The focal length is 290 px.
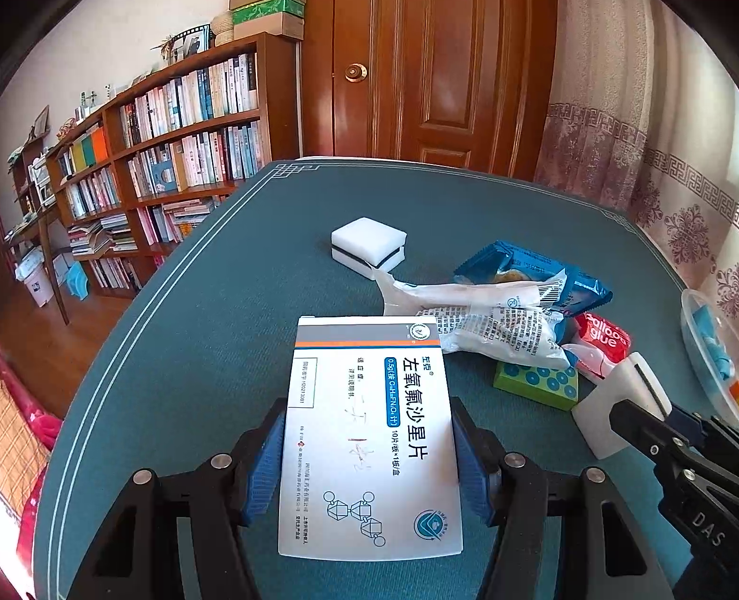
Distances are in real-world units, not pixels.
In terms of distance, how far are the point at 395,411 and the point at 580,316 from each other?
0.614ft

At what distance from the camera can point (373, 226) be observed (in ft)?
0.849

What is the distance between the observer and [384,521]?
7.6 cm

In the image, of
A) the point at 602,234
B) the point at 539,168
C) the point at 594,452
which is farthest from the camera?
the point at 539,168

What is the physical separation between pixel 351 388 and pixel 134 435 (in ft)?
0.545

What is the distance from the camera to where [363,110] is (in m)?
0.847

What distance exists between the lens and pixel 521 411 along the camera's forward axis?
15.8 cm

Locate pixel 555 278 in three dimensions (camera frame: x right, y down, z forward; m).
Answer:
(0.110, -0.015, 0.148)

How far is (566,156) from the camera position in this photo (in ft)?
1.826

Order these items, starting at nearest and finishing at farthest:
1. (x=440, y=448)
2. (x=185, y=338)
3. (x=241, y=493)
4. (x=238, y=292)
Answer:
(x=241, y=493)
(x=440, y=448)
(x=185, y=338)
(x=238, y=292)

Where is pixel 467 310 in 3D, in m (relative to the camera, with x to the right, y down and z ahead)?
(0.056, 0.005, 0.159)

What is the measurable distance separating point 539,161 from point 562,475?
100.4cm

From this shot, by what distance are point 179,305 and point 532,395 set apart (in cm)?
29.2

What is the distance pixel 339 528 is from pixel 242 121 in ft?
3.405

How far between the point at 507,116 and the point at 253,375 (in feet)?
3.483

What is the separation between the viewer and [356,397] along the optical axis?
10.6 centimetres

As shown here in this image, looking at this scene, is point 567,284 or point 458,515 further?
point 567,284

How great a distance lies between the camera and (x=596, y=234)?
1.161 ft

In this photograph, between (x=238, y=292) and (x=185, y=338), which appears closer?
(x=185, y=338)

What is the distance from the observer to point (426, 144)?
896 millimetres

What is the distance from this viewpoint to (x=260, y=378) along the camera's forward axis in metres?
0.176

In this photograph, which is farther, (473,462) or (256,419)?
(256,419)

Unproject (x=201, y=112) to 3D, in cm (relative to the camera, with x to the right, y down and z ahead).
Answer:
(-58.1, -67.8, 74.7)
